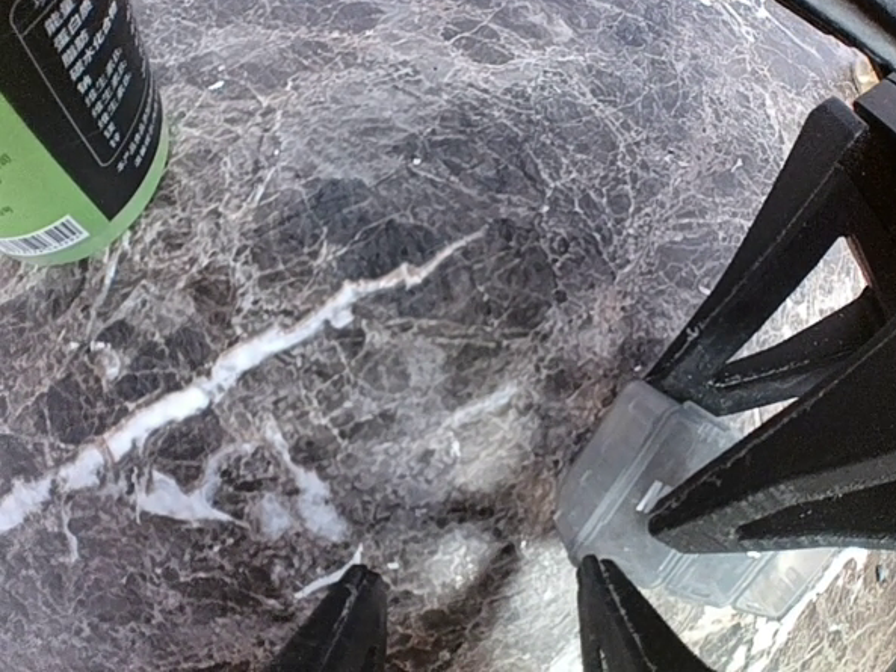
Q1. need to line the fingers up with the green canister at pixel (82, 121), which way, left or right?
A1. Left.

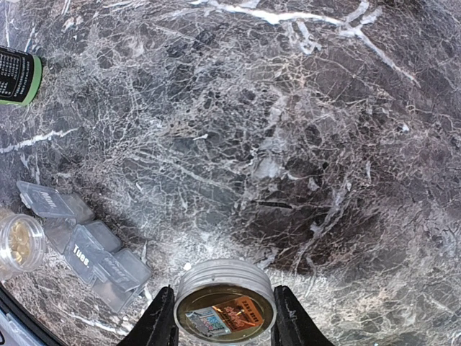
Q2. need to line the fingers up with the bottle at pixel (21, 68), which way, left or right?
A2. Left.

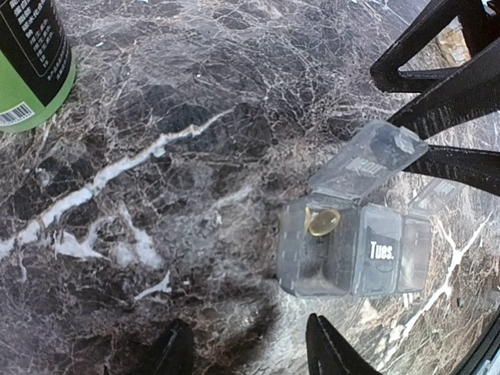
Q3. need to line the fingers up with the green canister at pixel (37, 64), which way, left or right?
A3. Left.

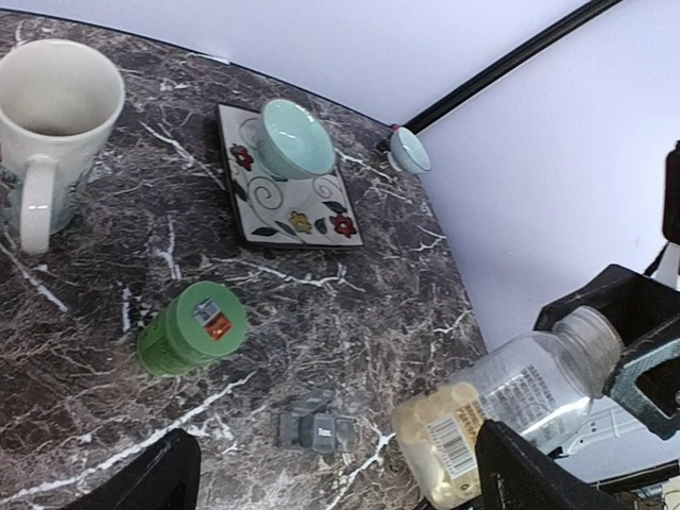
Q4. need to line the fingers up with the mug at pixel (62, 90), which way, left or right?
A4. Left.

